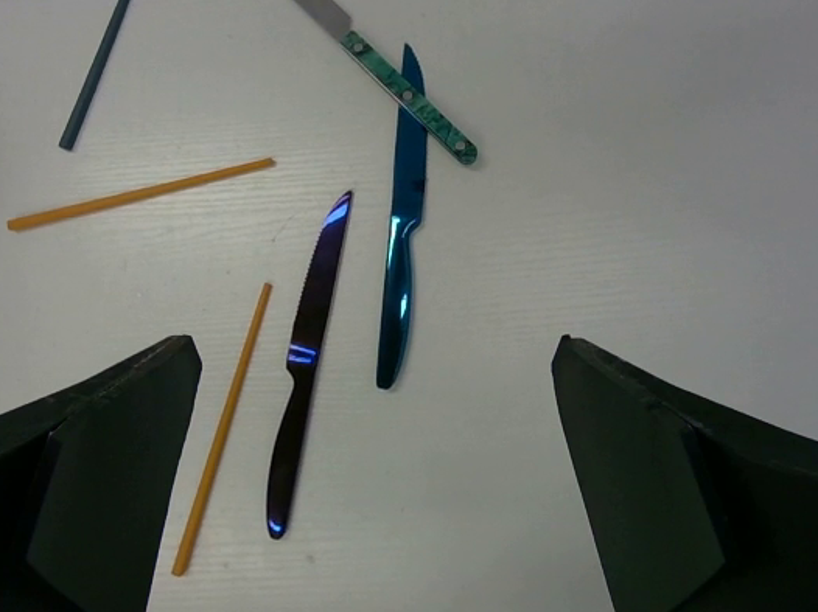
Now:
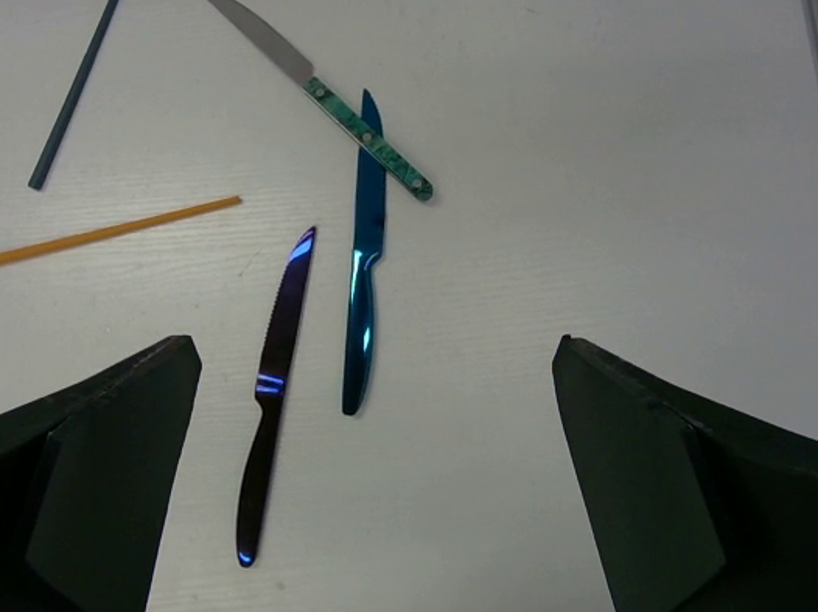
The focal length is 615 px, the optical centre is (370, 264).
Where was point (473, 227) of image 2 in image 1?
[520, 193]
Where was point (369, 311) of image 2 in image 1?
[406, 280]
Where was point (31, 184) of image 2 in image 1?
[62, 144]
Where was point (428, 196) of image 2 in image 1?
[472, 159]
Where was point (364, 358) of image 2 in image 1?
[401, 329]
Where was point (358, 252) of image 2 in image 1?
[396, 218]
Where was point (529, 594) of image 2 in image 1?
[569, 579]
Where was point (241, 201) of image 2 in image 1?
[275, 163]
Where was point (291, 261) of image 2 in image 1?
[325, 227]
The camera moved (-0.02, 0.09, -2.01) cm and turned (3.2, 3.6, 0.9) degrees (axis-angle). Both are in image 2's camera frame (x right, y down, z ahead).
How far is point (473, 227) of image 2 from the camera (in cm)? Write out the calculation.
Match in image 1: (520, 193)
Lens distortion: small
With the camera's turn undone = (520, 193) rotated by (-3.2, -3.6, -0.9) degrees = (478, 226)
Parallax in x = 478 - 473 = 5 px, too small to triangulate
Depth by eye ≈ 39.4 cm
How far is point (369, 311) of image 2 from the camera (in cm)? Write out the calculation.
Match in image 1: (406, 280)
Lens distortion: small
With the camera's turn undone = (406, 280) rotated by (-3.2, -3.6, -0.9) degrees = (368, 314)
Parallax in y = 314 - 311 = 3 px, too small to triangulate
Depth by eye ≈ 38.9 cm
